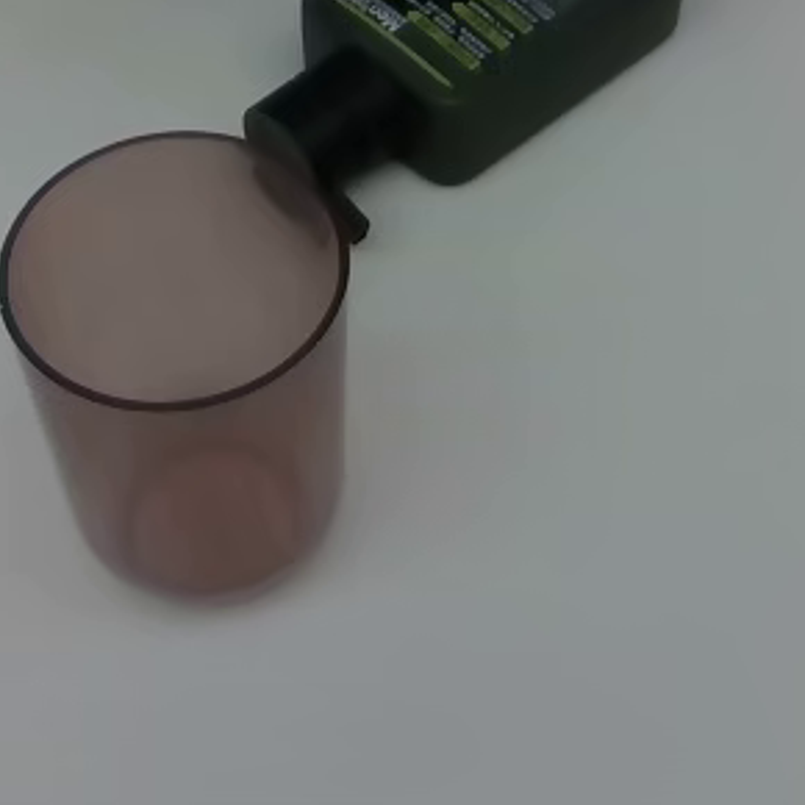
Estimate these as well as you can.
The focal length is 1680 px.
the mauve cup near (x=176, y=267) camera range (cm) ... 37.5
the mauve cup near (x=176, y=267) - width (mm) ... 63
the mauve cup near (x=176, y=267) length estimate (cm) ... 10.6
